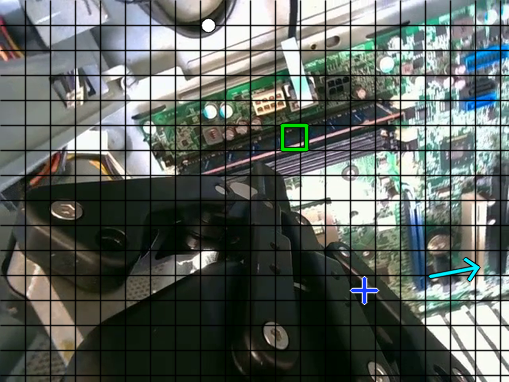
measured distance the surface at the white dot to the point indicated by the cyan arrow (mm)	268
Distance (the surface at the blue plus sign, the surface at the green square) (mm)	102
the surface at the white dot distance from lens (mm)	183
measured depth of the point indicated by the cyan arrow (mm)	248
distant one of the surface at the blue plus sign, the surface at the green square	surface at the green square
